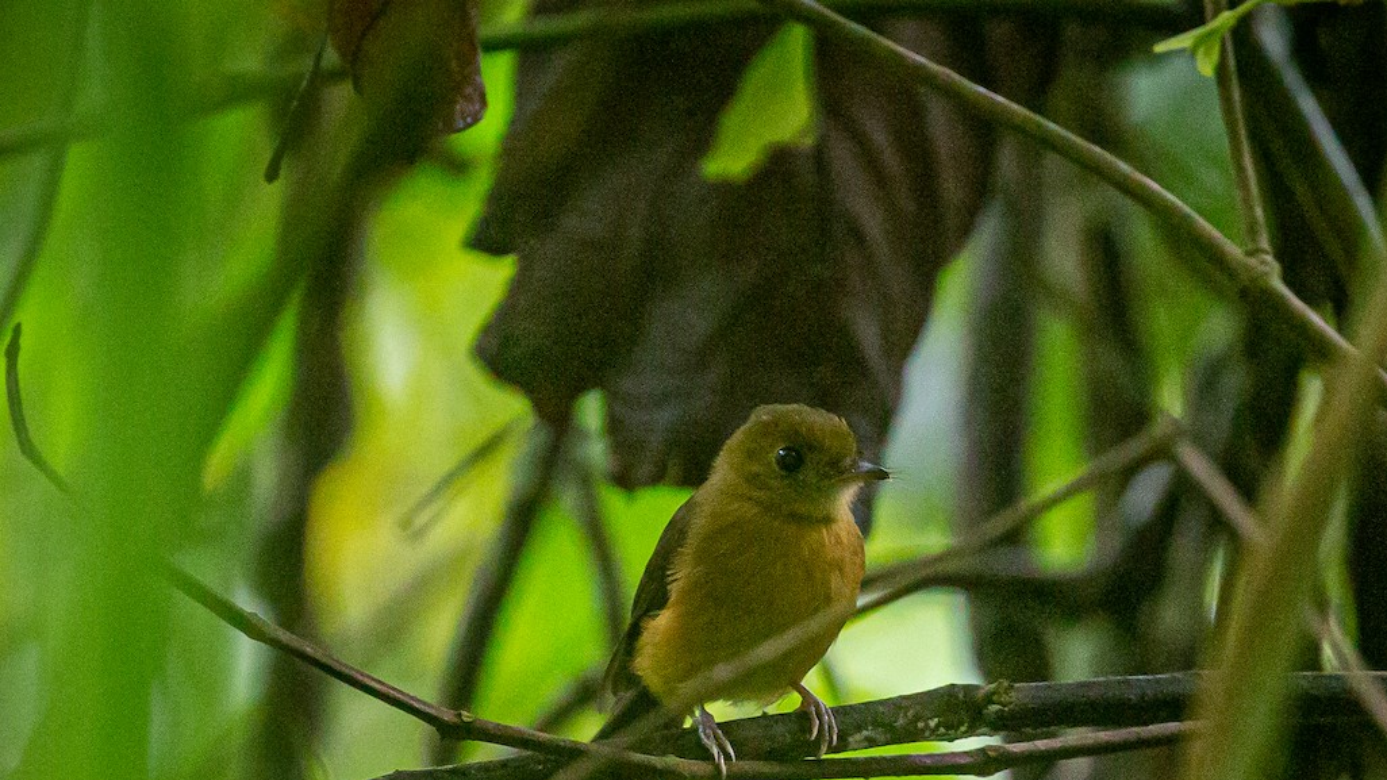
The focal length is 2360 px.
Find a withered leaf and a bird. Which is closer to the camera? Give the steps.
Withered leaf: pixel (723, 246), depth ≈ 50.8 cm
Bird: pixel (748, 576), depth ≈ 60.0 cm
Depths: 50.8 < 60.0
Answer: withered leaf
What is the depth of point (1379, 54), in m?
0.555
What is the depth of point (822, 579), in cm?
58.9
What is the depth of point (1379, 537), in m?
0.549
